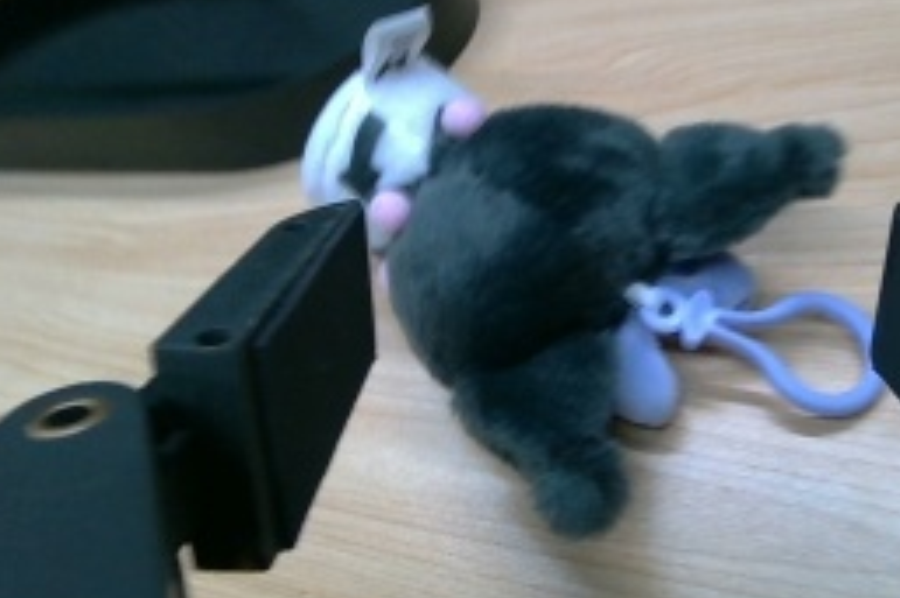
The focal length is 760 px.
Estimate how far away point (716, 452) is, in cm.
15.8
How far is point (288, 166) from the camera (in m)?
0.27
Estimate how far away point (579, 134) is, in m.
0.16
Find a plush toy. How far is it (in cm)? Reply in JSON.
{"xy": [551, 211], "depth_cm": 14.7}
